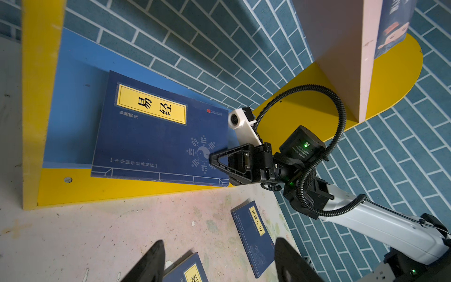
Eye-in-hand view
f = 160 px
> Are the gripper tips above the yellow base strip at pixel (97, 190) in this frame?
No.
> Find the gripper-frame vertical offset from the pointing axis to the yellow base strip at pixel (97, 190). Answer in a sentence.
The TCP, moving up or down in the gripper's own frame to center on the yellow base strip at pixel (97, 190), needs to go 9.2 centimeters down.
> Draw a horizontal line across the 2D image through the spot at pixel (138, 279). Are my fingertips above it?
Yes.
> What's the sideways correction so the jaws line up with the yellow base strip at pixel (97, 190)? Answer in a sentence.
The left/right displacement of the yellow base strip at pixel (97, 190) relative to the tool tip is 21.4 centimeters to the left.
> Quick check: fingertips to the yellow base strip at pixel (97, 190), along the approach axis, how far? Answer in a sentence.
Measured along the approach axis, the fingertips are short of the yellow base strip at pixel (97, 190) by 16.6 centimeters.
